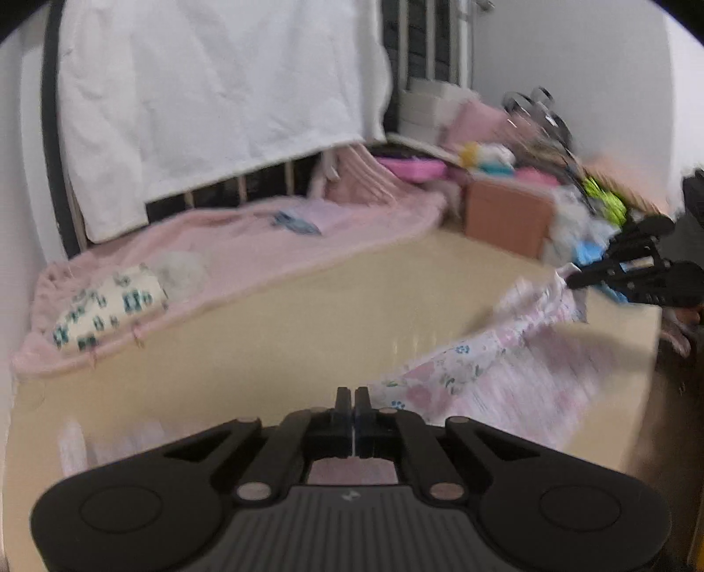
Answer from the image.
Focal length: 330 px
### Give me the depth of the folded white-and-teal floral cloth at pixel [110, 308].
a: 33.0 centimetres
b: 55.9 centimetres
a

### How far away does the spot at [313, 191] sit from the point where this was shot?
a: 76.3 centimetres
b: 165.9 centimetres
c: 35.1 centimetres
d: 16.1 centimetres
a

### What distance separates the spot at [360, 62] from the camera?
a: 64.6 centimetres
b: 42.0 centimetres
a

